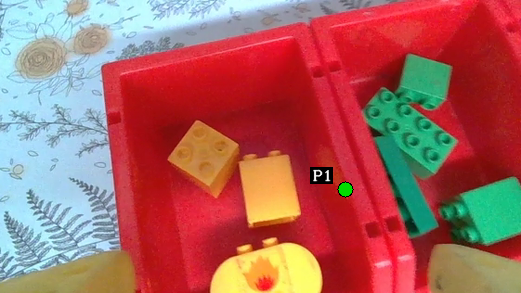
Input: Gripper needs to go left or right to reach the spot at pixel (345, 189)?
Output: right
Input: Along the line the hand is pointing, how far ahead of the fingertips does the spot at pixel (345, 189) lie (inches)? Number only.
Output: 3
